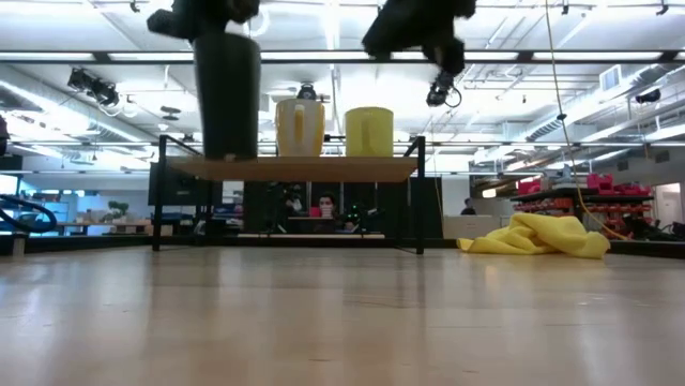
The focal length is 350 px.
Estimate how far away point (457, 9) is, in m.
0.330
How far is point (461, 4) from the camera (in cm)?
32.0
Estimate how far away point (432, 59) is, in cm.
40.2
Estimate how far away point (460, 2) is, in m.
0.320
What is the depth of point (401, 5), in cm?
30.7
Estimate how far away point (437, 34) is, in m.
0.323
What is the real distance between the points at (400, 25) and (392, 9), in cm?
1.9
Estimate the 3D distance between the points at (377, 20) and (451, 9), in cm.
7.2
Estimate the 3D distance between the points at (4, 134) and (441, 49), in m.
0.504
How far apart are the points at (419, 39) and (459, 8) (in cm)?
5.0
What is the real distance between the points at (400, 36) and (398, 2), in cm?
2.9
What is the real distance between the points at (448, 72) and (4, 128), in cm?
52.0
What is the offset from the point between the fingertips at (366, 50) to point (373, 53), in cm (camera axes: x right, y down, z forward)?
0.6, 0.1, 0.3
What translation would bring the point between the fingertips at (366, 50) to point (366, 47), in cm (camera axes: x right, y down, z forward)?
-0.1, 0.1, -0.9
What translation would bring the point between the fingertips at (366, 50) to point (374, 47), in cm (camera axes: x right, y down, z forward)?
0.6, 0.0, -0.8
